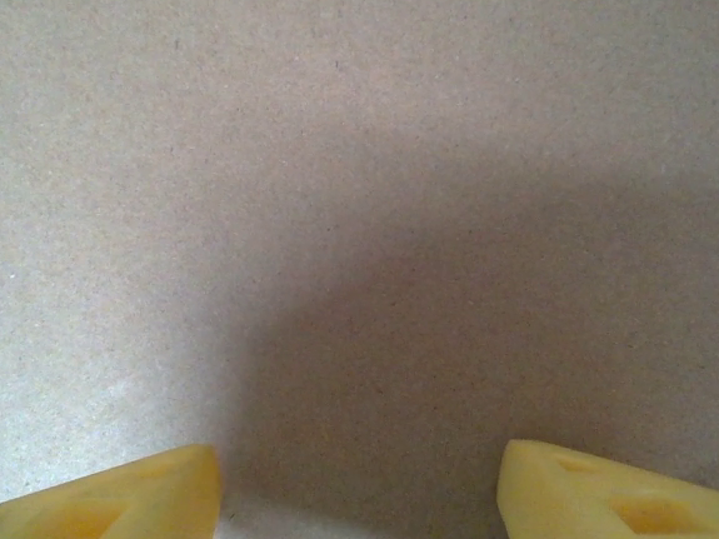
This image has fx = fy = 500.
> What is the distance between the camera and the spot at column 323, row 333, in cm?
10.1cm
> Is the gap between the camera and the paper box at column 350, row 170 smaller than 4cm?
no
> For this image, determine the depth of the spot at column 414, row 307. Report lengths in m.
0.097m
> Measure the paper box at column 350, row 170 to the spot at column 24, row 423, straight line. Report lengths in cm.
9.7cm
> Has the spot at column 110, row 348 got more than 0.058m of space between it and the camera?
yes
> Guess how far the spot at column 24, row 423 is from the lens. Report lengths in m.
0.113m
